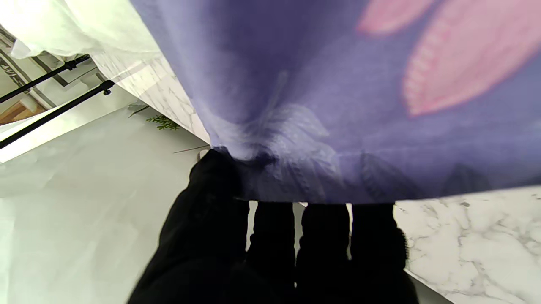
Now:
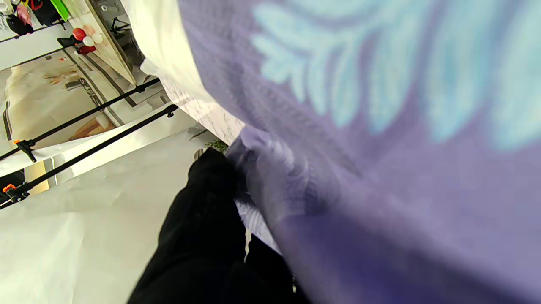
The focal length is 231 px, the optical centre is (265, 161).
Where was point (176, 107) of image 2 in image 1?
[112, 83]
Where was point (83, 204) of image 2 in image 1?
[11, 190]
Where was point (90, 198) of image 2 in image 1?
[19, 183]
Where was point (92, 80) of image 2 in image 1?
[11, 59]
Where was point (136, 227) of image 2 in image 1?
[73, 205]
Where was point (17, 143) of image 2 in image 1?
out of view
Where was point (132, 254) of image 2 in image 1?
[70, 231]
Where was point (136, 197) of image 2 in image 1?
[72, 177]
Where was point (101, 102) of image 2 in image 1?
[25, 82]
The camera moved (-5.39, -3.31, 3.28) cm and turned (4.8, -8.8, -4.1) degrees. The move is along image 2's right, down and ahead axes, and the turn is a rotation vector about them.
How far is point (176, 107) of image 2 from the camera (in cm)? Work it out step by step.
In image 1: (112, 83)
Lens distortion: small
Corrected for the turn = (112, 83) rotated by (-4.8, 8.8, 4.1) degrees = (166, 101)
Parallax in x = 166 - 176 = -10 px
Pixels from centre = 166 - 265 = -99 px
Depth = (focal length * move right - pixels from centre * move ahead) / parallax = (231 * (-5.39) - (-99) * 3.28) / (-10) = (-1245.09 - (-324.72)) / (-10) = -920.37 / (-10) = 92.0 cm
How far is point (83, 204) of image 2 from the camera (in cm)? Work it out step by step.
In image 1: (11, 190)
Lens distortion: too large to triangulate
Depth by eye ~ 56.4 cm
